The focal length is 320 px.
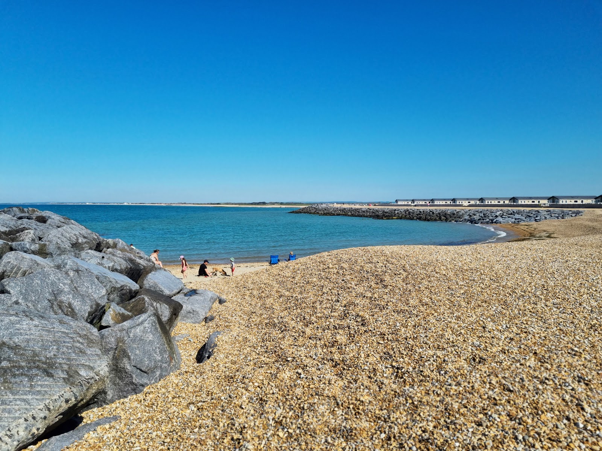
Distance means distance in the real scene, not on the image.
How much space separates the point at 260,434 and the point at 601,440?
5063 millimetres

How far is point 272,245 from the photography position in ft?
113

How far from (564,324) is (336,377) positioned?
6.13m

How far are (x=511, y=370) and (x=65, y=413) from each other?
26.9 ft

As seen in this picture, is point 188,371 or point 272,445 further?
point 188,371

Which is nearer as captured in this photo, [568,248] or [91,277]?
[91,277]

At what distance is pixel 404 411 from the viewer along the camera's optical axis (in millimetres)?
5488

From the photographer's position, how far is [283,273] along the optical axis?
14820 millimetres

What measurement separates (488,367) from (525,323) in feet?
8.86

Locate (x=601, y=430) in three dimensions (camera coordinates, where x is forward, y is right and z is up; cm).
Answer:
(476, 448, -306)

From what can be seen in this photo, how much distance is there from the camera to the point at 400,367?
6.68 m

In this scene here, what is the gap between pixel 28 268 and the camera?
8531mm

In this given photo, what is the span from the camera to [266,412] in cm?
579

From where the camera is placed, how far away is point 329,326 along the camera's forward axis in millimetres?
9008

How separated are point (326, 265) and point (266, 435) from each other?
9.28 metres

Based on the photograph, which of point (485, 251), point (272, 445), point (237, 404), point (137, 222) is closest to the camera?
point (272, 445)

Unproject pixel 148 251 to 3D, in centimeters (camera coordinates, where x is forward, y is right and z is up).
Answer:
(3231, -1537, -264)

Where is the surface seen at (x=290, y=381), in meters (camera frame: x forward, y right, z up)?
(6.62, -0.21, -3.24)

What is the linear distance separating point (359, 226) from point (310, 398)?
54928 mm

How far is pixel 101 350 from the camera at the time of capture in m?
6.49

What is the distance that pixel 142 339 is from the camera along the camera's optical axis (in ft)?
23.1

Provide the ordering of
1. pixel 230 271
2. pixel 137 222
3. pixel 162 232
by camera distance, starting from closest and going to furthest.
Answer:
pixel 230 271 < pixel 162 232 < pixel 137 222

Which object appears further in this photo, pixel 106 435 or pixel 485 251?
pixel 485 251
